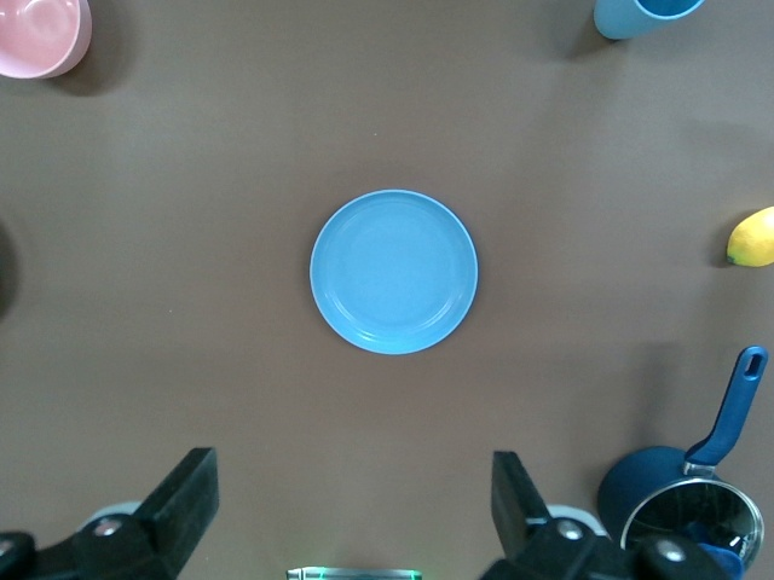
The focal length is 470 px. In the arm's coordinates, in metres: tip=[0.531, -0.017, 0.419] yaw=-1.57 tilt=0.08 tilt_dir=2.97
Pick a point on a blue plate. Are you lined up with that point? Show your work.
Blue plate: at (393, 271)
Spot straight below the gripper: (382, 273)
Gap right in the picture ≈ 0.014 m
Gap up in the picture ≈ 0.003 m
Picture right, in the arm's axes = (cos(yaw), sin(yaw)) = (cos(-1.57), sin(-1.57)) = (0.001, -1.000)
Picture up, in the arm's axes = (-sin(yaw), cos(yaw)) = (1.000, 0.001)
Move = gap right * picture right + gap up * picture up = 0.014 * (0.001, -1.000) + 0.003 * (1.000, 0.001) = (0.003, -0.014) m
Target = tip + move = (0.531, -0.017) + (0.003, -0.014) = (0.534, -0.031) m
Distance to move = sqrt(0.003^2 + (-0.014)^2) = 0.014 m
Lined up (within 0.02 m)? 0.014 < 0.02, so yes
